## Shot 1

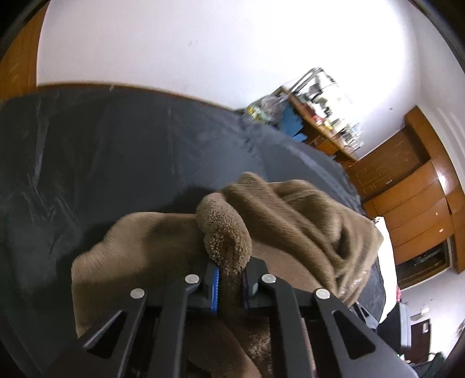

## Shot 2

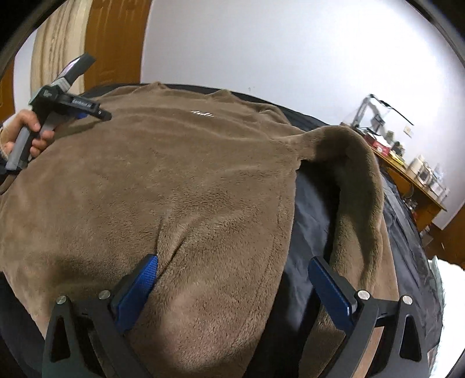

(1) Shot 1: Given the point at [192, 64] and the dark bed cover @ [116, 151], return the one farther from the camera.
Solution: point at [192, 64]
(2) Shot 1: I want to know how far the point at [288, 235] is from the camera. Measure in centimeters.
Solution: 12.0
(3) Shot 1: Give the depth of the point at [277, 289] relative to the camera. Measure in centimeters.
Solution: 6.9
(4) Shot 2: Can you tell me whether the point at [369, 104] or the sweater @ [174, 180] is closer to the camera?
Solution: sweater @ [174, 180]
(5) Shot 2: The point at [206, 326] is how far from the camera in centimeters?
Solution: 8.7
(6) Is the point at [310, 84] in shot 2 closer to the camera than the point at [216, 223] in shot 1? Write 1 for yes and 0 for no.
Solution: 0
